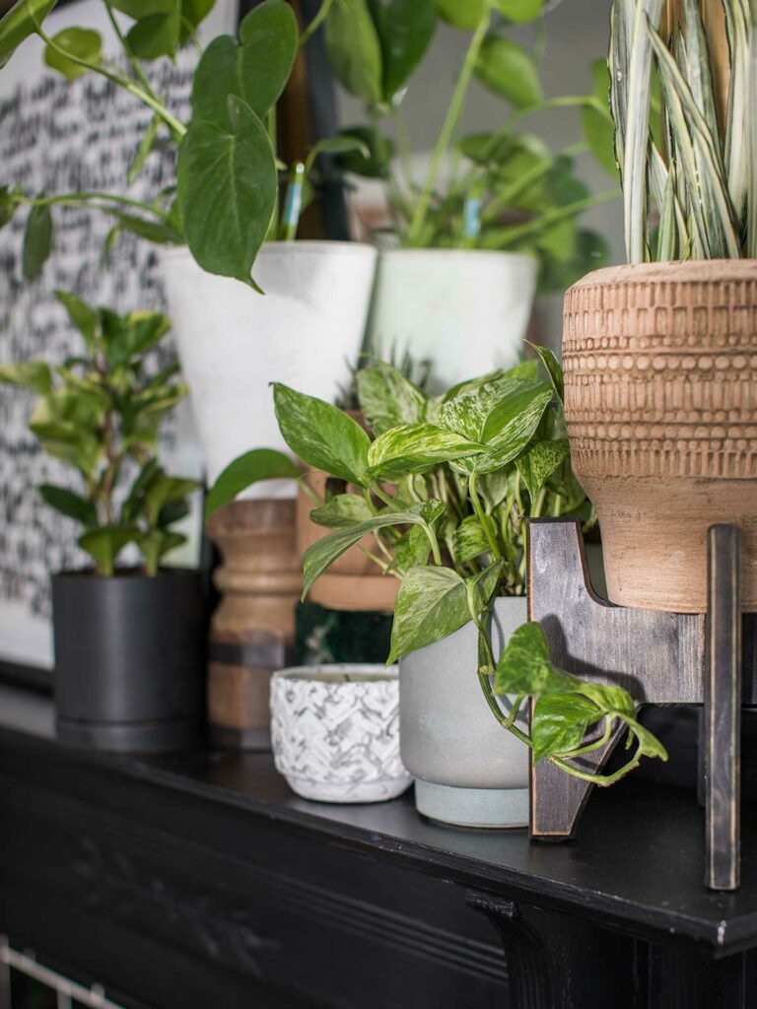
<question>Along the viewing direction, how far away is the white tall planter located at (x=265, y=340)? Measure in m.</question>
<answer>About 1.305 metres.</answer>
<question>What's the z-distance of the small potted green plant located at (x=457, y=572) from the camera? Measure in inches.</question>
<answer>About 43.8 inches.</answer>
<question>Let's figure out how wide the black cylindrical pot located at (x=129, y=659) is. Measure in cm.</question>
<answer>About 11.2 centimetres.</answer>
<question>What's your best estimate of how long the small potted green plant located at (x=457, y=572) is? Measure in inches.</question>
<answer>About 11.0 inches.</answer>
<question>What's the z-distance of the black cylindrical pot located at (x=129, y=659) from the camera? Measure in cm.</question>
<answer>About 139.7 centimetres.</answer>
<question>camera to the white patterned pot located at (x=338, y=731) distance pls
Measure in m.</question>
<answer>About 1.203 metres.</answer>
